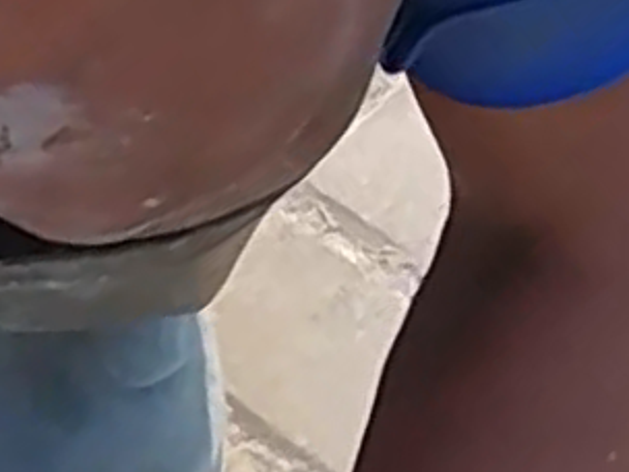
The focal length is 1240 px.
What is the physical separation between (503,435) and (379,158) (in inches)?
12.98

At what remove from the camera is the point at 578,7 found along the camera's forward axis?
0.251 meters

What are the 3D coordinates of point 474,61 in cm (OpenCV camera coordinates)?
(3.3, -3.7, 25.8)

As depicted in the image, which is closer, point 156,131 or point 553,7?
point 156,131

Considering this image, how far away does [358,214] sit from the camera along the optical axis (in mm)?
604

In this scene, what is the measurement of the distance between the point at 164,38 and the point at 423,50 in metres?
0.111

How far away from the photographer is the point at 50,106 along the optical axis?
163 mm

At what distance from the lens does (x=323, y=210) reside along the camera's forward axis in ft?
1.980

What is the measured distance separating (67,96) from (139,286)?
0.147m

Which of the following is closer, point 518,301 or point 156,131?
point 156,131

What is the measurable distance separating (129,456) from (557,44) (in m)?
0.297

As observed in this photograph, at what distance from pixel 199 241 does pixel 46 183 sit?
111 millimetres

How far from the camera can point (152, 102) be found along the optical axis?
0.163m

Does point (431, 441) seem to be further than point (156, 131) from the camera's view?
Yes

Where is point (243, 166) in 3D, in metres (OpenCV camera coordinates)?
(-0.010, -0.010, 0.186)

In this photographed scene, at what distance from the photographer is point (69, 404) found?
1.655 ft

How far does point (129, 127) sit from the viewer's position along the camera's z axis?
6.61 inches

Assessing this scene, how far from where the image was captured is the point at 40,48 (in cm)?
15.5

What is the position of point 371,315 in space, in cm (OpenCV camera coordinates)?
(2.6, 3.7, 57.1)

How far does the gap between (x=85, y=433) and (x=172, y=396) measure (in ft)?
0.120

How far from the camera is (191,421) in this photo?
0.506m

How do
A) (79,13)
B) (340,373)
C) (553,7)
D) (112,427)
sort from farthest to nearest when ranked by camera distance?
1. (340,373)
2. (112,427)
3. (553,7)
4. (79,13)

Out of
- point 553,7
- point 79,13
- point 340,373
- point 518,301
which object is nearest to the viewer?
point 79,13
